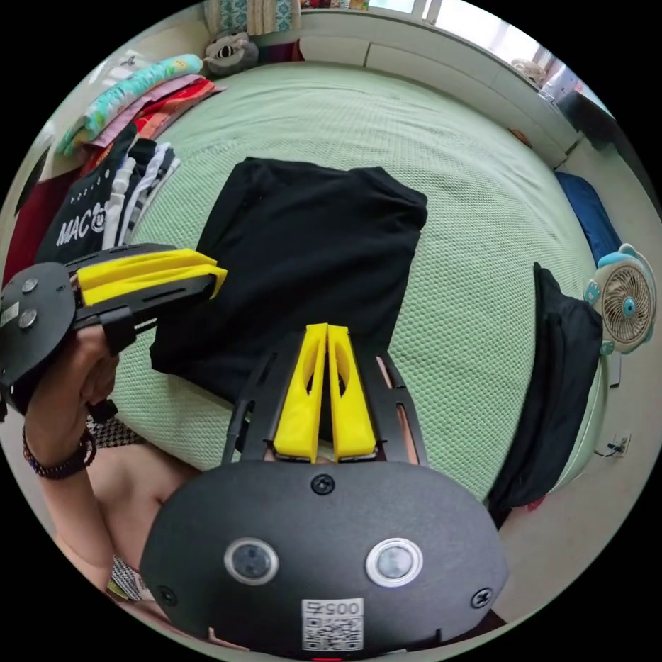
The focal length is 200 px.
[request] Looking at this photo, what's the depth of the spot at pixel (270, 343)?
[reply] Around 22.5cm.
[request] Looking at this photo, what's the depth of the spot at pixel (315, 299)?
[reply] Around 23.2cm.
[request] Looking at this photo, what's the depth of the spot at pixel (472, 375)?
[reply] Around 23.0cm.
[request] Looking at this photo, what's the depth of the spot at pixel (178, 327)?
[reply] Around 20.9cm.
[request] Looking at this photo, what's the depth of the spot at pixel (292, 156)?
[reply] Around 27.3cm.
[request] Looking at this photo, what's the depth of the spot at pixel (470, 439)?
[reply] Around 21.4cm.
